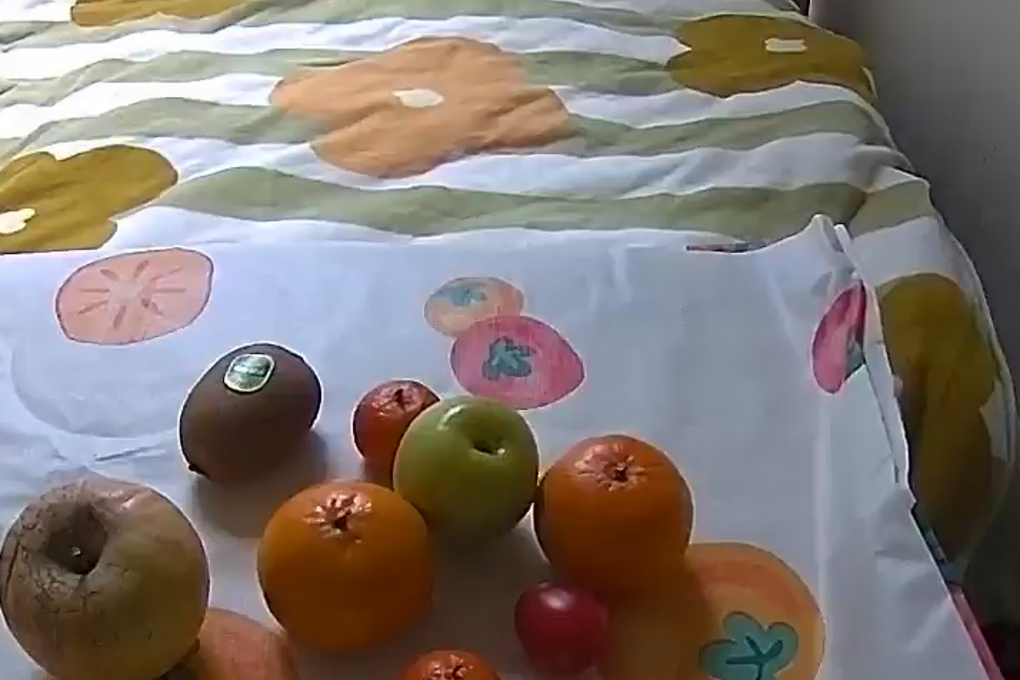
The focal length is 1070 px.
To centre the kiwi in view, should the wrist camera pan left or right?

left

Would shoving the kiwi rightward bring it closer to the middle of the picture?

yes

